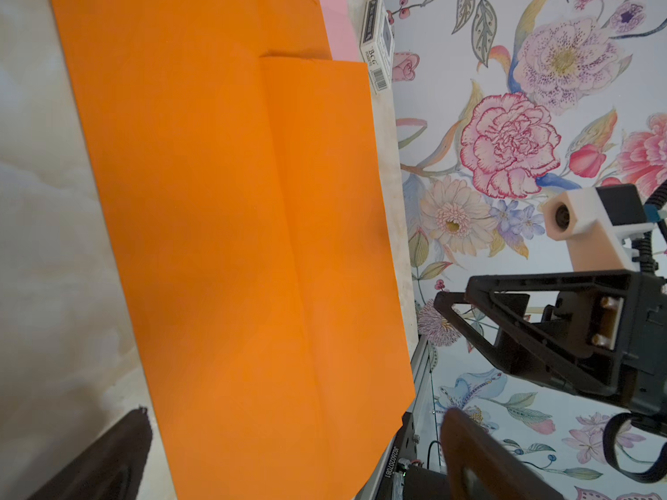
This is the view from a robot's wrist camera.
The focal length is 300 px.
left or right of the jaws: the orange sheet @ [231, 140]
Answer:
It's left for the orange sheet.
If the end effector travels 9 inches straight along where it's pointed, does it stop short of the orange sheet? Yes or no?
Answer:
no
In the picture from the camera on the wrist, what's the up/down difference between the orange sheet and the gripper's direction line?
Answer:
2.8 inches up relative to the gripper axis.
